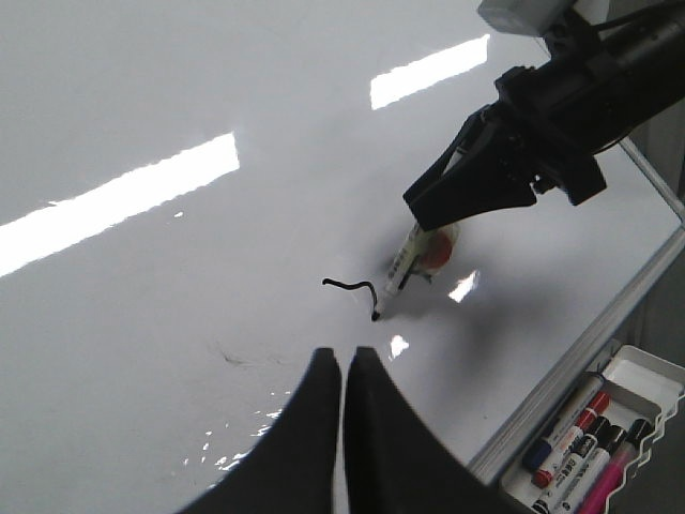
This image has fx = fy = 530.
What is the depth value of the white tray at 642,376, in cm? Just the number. 63.6
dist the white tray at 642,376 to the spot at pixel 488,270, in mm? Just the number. 342
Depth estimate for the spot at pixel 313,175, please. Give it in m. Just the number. 0.396
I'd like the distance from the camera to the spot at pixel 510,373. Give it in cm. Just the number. 40.1
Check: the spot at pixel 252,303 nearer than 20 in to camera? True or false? true
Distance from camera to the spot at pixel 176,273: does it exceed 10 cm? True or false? true
